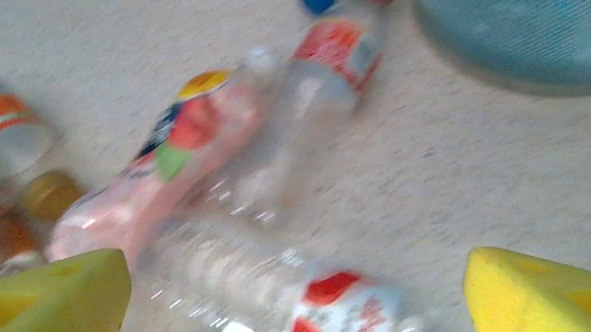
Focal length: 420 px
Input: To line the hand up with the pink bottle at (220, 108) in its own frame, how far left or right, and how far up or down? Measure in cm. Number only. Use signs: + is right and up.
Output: -5.1, -5.4
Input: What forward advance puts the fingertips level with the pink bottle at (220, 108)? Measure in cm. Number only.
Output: 19.8
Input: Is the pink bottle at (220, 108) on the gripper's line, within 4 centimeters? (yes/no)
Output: no
